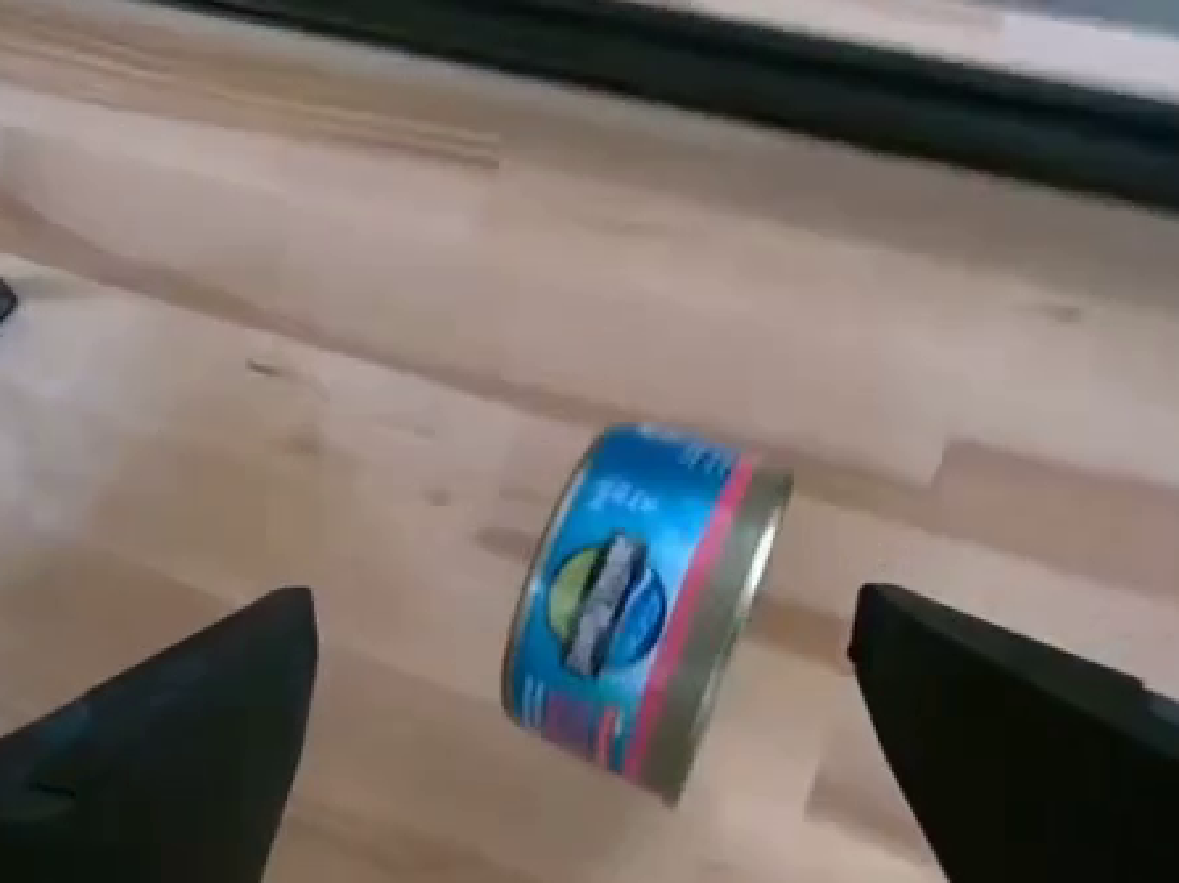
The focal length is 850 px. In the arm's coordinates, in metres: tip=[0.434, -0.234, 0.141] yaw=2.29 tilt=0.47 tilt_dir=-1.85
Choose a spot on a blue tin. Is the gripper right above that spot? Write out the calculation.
Blue tin: at (639, 607)
Where the gripper would land: (651, 579)
Offset right in the picture ≈ -0.002 m
Offset up in the picture ≈ -0.005 m
Picture right, in the arm's axes = (cos(yaw), sin(yaw)) = (cos(2.29), sin(2.29)) = (-0.659, 0.752)
Picture up, in the arm's axes = (-sin(yaw), cos(yaw)) = (-0.752, -0.659)
Move = offset right · picture right + offset up · picture up = -0.002 · (-0.659, 0.752) + (-0.005) · (-0.752, -0.659) = (0.005, 0.002) m
Target = tip + move = (0.434, -0.234) + (0.005, 0.002) = (0.439, -0.232) m
Distance to move = √(0.005² + 0.002²) = 0.005 m
Lined up (within 0.02 m)? 0.005 < 0.02, so yes
